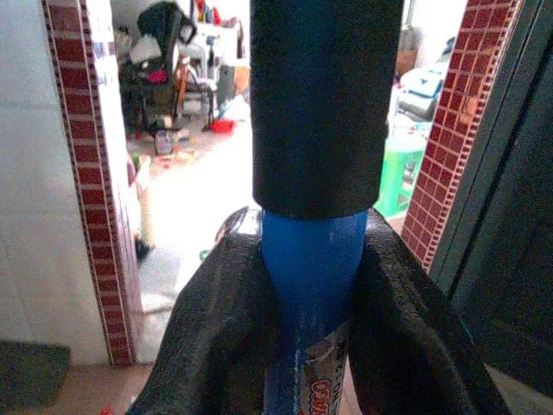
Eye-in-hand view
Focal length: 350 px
> Check which of the red brick-tiled doorway at (x=92, y=175) and the blue broom handle at (x=311, y=285) is farther from the camera.
the red brick-tiled doorway
> Check which of the point at (x=263, y=200) and the point at (x=134, y=300) is farther from the camera.
the point at (x=134, y=300)
> Check which of the point at (x=139, y=351) and the point at (x=77, y=152) is farther from the camera.
the point at (x=139, y=351)
